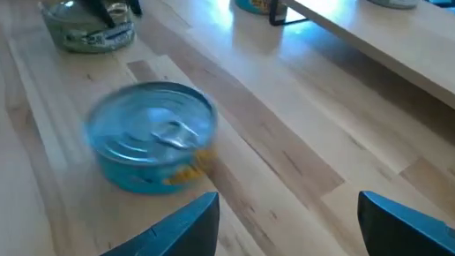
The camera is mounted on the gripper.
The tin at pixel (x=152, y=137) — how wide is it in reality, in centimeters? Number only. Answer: 8
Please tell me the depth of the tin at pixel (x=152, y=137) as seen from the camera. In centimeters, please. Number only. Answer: 18
